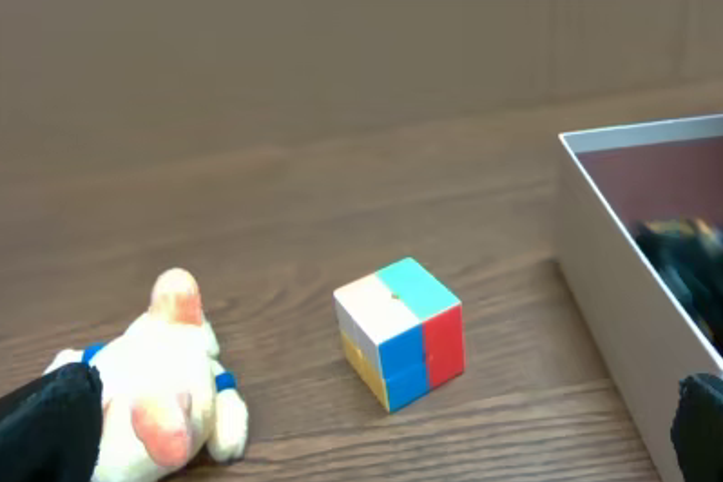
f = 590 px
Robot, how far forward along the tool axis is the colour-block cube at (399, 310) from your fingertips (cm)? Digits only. 16.3
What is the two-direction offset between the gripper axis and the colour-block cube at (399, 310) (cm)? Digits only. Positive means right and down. (0.5, 11.2)
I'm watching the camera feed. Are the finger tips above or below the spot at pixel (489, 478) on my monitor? above
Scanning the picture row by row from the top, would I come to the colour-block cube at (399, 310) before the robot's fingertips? yes
